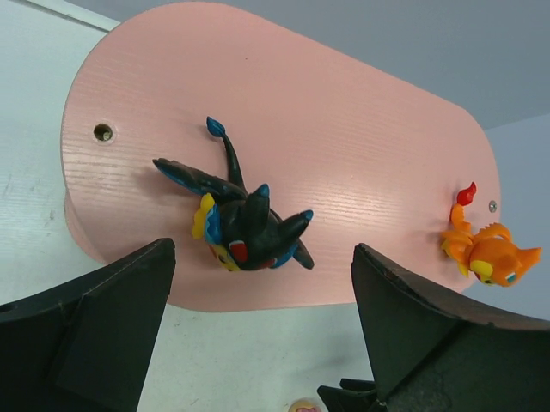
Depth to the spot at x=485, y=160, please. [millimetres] 346 mm
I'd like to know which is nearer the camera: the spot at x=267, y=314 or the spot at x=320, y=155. the spot at x=320, y=155
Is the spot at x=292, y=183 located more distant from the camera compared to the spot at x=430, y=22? no
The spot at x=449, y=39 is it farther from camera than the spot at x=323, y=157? yes
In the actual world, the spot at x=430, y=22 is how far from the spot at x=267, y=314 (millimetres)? 531 mm
